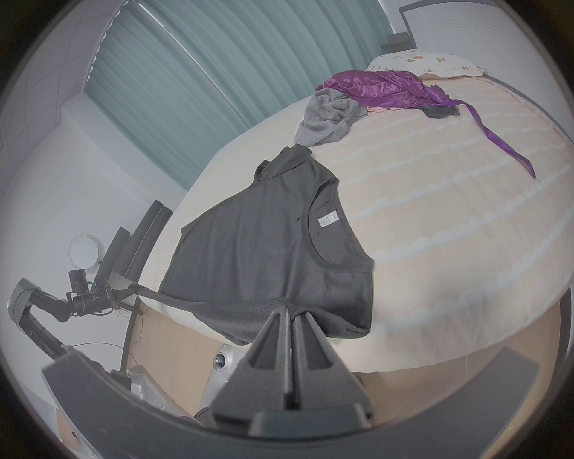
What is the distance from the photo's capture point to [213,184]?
71.8 cm

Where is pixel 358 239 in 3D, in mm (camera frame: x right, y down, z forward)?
(98, 14, 199)

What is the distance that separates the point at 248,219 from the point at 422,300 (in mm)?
340

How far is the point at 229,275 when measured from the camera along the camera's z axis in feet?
0.926

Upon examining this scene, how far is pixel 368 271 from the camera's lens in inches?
6.57

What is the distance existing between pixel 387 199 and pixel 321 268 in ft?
0.469

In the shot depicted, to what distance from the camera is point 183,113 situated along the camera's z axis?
4.271ft

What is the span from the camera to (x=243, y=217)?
14.60 inches

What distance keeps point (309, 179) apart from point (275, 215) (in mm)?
107

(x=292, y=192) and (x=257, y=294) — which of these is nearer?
(x=257, y=294)

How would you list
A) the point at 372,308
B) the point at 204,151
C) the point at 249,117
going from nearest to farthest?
the point at 372,308, the point at 249,117, the point at 204,151

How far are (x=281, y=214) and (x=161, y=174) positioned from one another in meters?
2.777

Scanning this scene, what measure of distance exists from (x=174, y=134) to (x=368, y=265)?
94.79 inches

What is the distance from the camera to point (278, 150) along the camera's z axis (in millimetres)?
505

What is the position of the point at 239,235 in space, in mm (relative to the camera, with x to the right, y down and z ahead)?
(-104, 13, 338)

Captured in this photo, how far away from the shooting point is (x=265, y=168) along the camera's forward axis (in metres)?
0.446

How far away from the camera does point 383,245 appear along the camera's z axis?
175 millimetres

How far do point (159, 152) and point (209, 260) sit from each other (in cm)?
251.1

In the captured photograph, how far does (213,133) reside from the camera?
5.057ft

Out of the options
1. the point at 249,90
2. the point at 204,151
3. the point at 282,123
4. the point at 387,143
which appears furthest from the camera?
the point at 204,151

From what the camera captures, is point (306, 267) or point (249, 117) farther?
point (249, 117)

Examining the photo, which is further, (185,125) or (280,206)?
(185,125)

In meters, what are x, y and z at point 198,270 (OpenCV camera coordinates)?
(-0.223, 0.105, 0.352)
